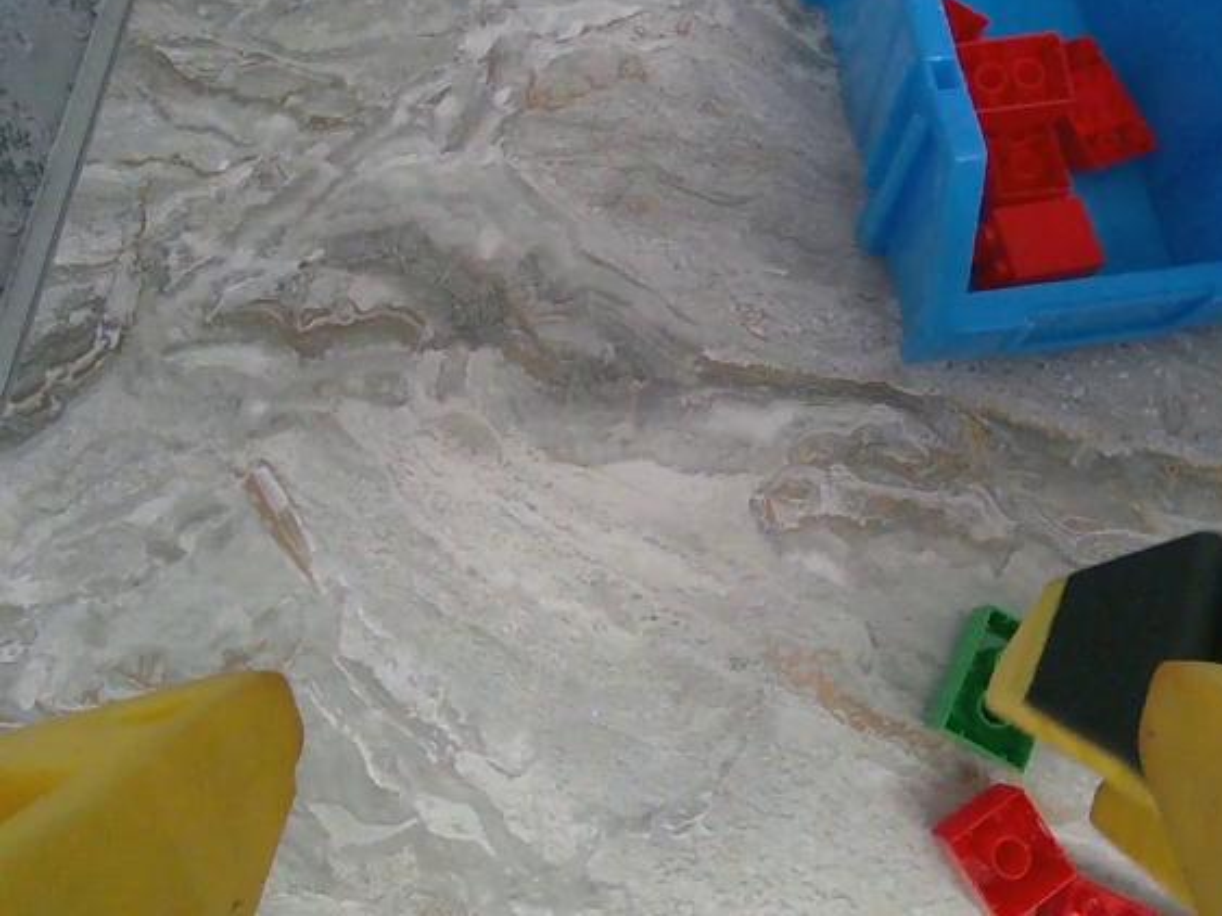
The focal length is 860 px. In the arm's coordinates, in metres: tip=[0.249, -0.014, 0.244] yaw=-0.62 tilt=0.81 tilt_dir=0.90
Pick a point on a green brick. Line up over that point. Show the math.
Green brick: at (958, 710)
Spot straight below the gripper: (683, 718)
Offset right in the image ≈ 0.096 m
Offset up in the image ≈ 0.003 m
Image right, in the arm's axes = (cos(yaw), sin(yaw)) = (cos(-0.62), sin(-0.62)) = (0.814, -0.581)
Image up, in the arm's axes = (-sin(yaw), cos(yaw)) = (0.581, 0.814)
Move = offset right · image right + offset up · image up = 0.096 · (0.814, -0.581) + 0.003 · (0.581, 0.814) = (0.080, -0.053) m
New position = tip + move = (0.249, -0.014) + (0.080, -0.053) = (0.329, -0.067) m
Distance to move = √(0.080² + (-0.053)²) = 0.096 m
Lined up already (within 0.02 m)? 0.096 ≥ 0.02, so no
